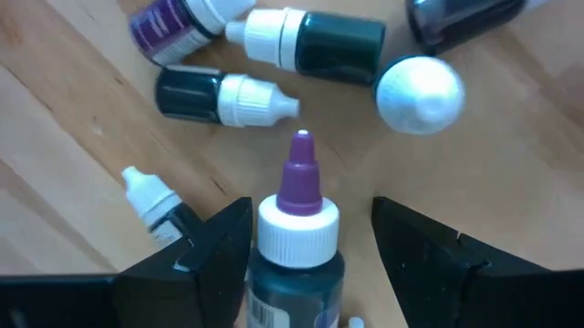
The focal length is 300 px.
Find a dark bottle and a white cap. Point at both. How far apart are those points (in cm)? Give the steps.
Dark bottle: pixel (321, 45), depth ≈ 8.1 cm
White cap: pixel (254, 104), depth ≈ 9.5 cm
Gap in the image plane ≈ 2.4 cm
Depth gap = 9.5 − 8.1 = 1.4 cm
Straight-line distance = √(gap in the image plane² + depth gap²) = √(2.4² + 1.4²) = 2.8 cm
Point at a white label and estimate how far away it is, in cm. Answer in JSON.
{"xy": [193, 40], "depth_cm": 9.7}
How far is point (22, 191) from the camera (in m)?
0.161
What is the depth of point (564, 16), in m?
0.083
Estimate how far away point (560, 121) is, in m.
0.090
